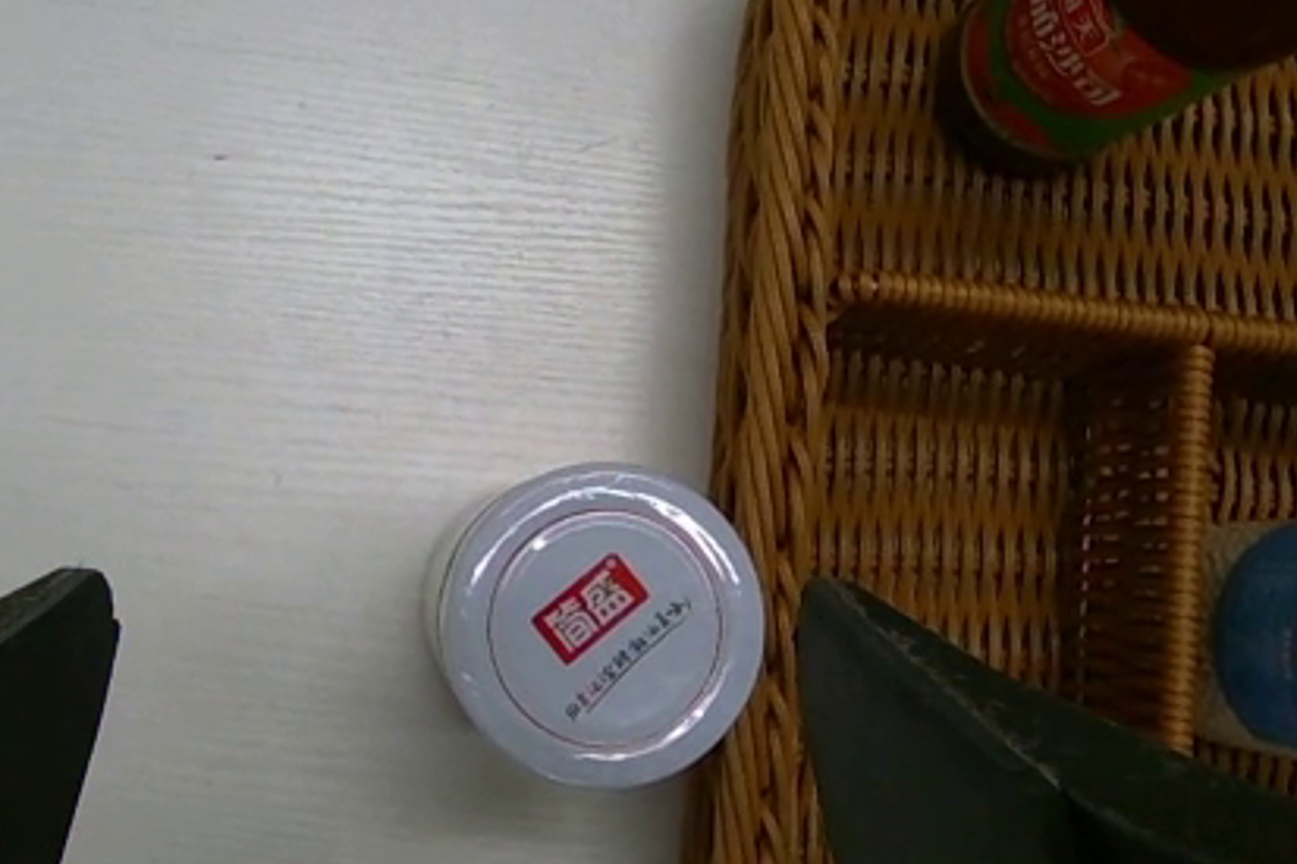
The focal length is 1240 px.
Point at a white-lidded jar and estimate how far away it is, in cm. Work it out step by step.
Location: (595, 617)
Edge pixels: (529, 480), (673, 770)
Size in the image = sqrt((673 - 529)^2 + (770 - 480)^2) = 324 px
Physical size ≈ 6.0 cm
Depth = focal length * physical size / size in the image = 1240 * 6.0 / 324 = 23.0 cm
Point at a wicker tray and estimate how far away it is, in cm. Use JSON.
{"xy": [1000, 391], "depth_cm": 33.5}
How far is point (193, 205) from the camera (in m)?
0.322
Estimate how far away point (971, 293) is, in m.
0.276
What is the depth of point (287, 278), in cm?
32.3
